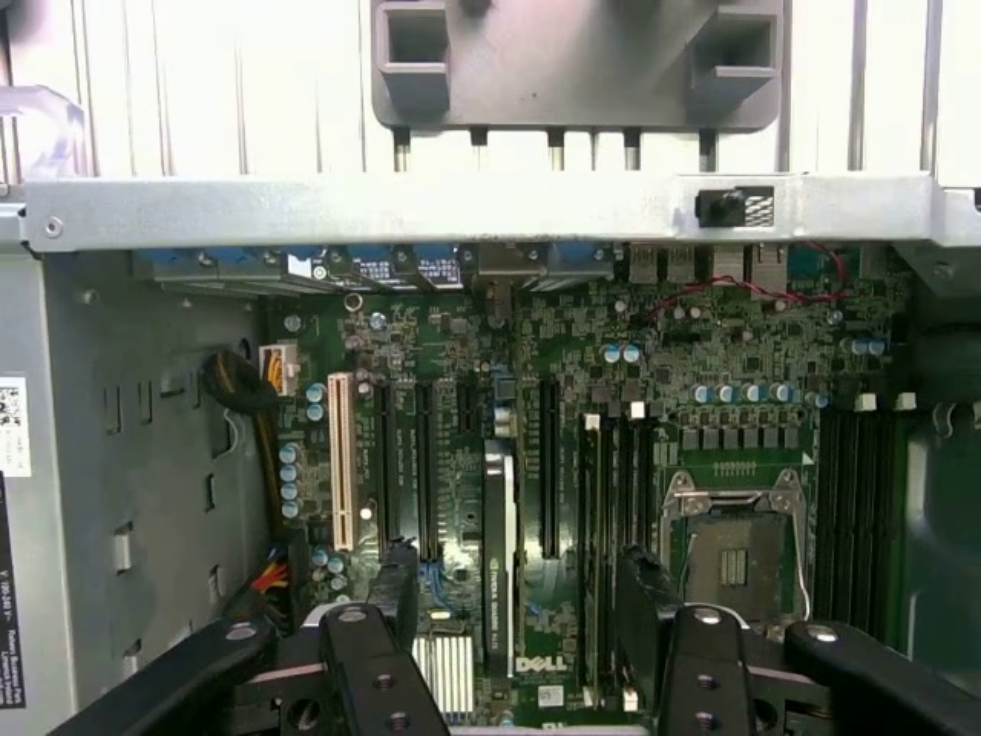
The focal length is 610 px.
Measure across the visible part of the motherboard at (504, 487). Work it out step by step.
Real size ≈ 31.4 cm
Edges: (281, 490), (899, 482)
Size in pixels = √((899 - 281)² + (490 - 482)²) = 618 px
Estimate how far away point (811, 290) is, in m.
0.302
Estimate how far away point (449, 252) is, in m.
0.181
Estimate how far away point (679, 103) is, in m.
0.309
